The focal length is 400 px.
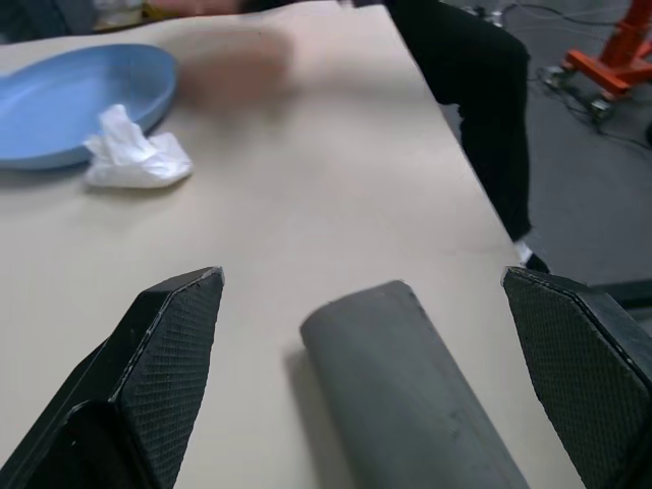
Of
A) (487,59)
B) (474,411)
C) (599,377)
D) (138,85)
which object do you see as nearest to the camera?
(599,377)

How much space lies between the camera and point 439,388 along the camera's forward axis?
161 millimetres

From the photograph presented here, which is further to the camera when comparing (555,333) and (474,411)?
(474,411)

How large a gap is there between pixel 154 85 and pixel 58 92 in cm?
11.2

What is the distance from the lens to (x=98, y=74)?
0.43 meters

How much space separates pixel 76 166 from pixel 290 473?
0.994ft

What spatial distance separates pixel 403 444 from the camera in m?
0.15

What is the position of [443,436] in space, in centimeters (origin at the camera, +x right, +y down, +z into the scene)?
(4.3, 7.1, 14.9)

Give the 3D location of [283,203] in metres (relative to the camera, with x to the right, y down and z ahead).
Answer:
(-0.030, -0.030, 0.283)

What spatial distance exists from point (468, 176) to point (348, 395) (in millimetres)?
189

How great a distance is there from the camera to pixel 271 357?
0.679 ft

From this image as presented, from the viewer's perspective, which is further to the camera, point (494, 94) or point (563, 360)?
point (494, 94)

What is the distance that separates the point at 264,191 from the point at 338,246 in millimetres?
77

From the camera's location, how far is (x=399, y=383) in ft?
0.53

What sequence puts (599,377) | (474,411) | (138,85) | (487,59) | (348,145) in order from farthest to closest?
(487,59)
(138,85)
(348,145)
(474,411)
(599,377)

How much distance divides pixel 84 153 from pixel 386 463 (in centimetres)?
31.7

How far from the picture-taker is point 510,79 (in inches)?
32.32

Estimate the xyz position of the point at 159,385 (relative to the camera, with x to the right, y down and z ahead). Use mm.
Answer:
(-28, 23, 67)

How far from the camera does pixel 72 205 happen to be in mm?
303

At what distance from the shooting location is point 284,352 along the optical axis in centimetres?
20.8

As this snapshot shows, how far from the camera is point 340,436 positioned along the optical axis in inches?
6.37

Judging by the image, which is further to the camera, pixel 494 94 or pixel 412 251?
pixel 494 94

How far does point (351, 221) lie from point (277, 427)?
0.13 metres
